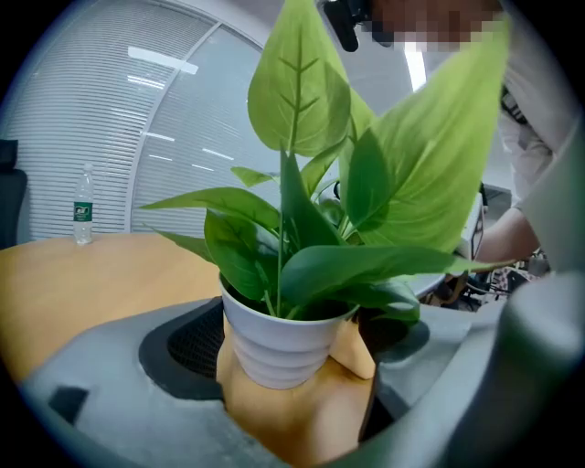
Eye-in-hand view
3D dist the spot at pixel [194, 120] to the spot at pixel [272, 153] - 61.2cm
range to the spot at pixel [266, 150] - 96.9cm
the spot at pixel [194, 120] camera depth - 56.4cm
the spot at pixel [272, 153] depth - 101.9cm
